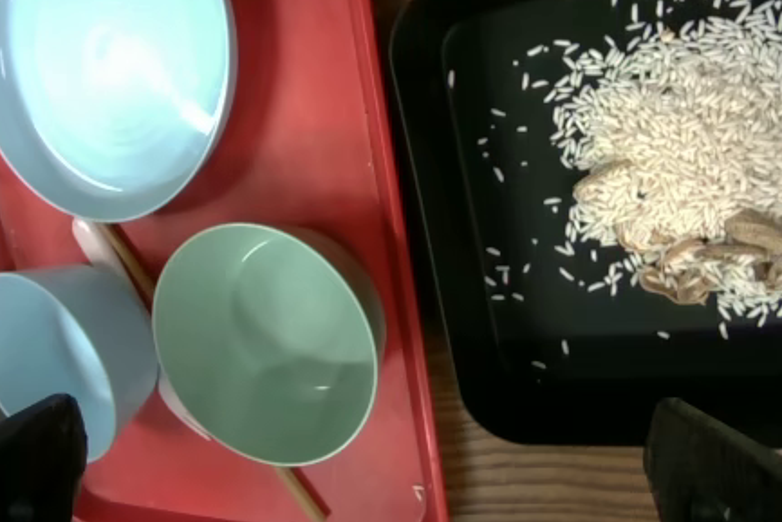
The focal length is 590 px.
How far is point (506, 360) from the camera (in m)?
0.274
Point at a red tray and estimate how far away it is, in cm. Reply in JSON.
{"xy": [300, 168], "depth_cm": 29.6}
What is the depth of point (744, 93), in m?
0.214
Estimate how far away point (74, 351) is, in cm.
38.3
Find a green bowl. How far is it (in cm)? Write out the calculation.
Location: (268, 307)
Edges: (252, 458), (280, 232)
Size in pixels = √((280 - 252)² + (458 - 232)²) = 228 px
True size ≈ 11.2 cm
Depth = focal length · true size / size in pixels = 590 · 11.2 / 228 = 29.0 cm
